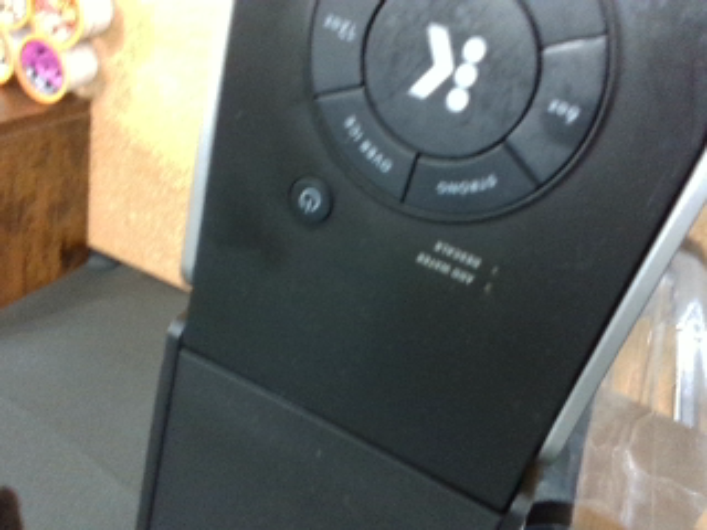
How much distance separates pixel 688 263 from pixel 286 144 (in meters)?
0.330

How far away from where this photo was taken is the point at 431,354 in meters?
0.177

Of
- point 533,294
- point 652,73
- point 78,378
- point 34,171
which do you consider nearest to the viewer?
point 652,73

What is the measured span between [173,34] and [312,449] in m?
0.415

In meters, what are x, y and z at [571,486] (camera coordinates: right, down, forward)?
(0.068, 0.073, 0.223)

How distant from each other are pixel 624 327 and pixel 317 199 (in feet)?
0.263

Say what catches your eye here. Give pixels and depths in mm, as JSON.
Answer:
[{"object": "keurig machine", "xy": [376, 266], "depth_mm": 173}]

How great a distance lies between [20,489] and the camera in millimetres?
405

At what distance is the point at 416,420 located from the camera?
0.615ft

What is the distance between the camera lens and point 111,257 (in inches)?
25.23

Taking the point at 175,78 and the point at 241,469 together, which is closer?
the point at 241,469

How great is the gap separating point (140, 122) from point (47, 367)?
0.693 feet

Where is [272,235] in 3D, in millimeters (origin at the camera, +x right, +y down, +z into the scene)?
(-25, -8, 182)

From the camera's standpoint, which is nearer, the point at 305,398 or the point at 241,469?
the point at 305,398

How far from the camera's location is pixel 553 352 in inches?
6.45

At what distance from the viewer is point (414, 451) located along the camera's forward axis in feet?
0.629

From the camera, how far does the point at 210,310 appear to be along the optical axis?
0.201 meters

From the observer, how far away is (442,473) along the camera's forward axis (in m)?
0.191
